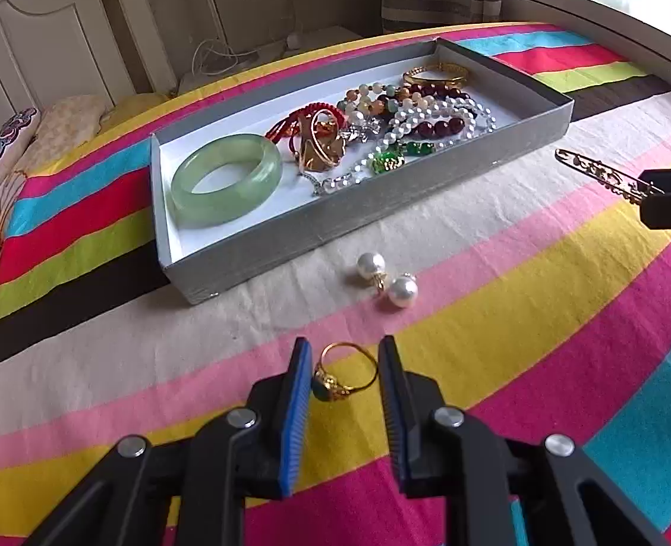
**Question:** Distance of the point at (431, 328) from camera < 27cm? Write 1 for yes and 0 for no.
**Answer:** 1

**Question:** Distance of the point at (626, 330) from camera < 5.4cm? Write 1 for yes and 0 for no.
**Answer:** 0

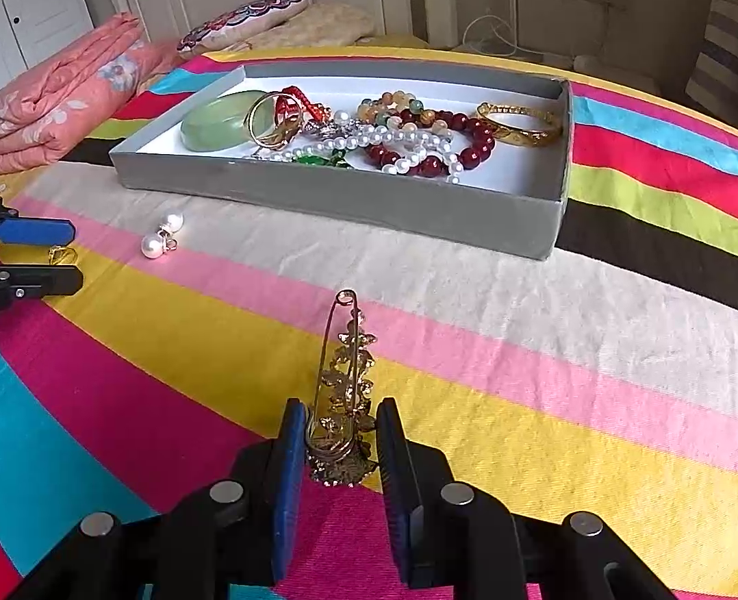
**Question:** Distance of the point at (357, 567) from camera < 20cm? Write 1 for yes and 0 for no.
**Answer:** 1

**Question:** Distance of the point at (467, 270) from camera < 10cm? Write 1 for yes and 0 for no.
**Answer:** 0

